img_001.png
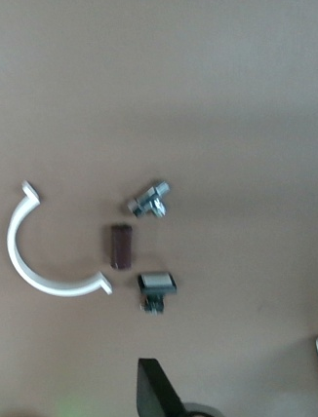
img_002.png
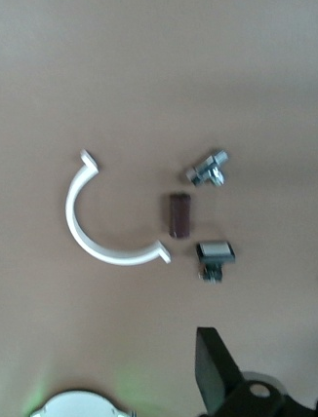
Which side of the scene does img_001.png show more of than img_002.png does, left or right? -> right
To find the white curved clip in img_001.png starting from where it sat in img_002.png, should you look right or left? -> left
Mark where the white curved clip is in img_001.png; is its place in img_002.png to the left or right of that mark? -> right
